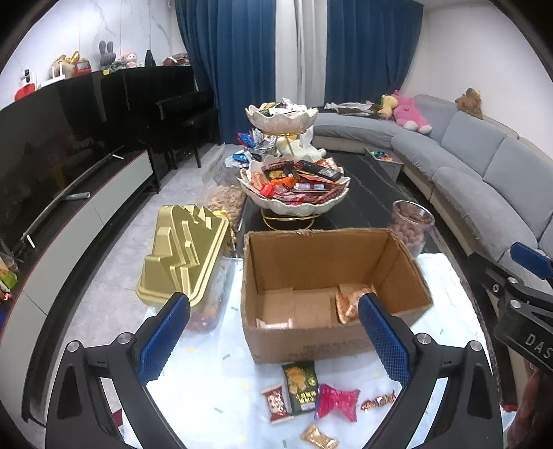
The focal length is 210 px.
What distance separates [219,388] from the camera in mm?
260

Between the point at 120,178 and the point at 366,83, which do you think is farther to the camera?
the point at 366,83

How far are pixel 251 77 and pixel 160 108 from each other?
126.3 cm

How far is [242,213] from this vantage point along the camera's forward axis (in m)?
0.599

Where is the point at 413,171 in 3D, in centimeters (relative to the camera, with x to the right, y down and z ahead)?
(104.4, -47.8, 129.9)

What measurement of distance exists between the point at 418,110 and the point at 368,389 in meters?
2.694

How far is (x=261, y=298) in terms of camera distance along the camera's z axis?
37.8cm

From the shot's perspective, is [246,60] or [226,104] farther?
[226,104]

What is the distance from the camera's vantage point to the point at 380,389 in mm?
242

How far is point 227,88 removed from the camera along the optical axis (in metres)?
2.000

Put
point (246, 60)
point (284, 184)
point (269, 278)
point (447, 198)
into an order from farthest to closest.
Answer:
point (246, 60) → point (447, 198) → point (284, 184) → point (269, 278)

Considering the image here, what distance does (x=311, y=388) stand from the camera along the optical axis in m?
0.252

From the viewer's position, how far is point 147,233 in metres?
1.182

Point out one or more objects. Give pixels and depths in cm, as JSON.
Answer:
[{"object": "gold lid", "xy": [183, 256], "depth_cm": 29.4}, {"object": "cardboard box", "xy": [331, 293], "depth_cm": 38.5}]

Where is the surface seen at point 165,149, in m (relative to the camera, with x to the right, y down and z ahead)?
(-0.982, -0.770, 1.636)

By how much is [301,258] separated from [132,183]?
55.48 inches

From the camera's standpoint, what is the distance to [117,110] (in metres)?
1.080

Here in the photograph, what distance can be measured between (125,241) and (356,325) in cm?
139.8
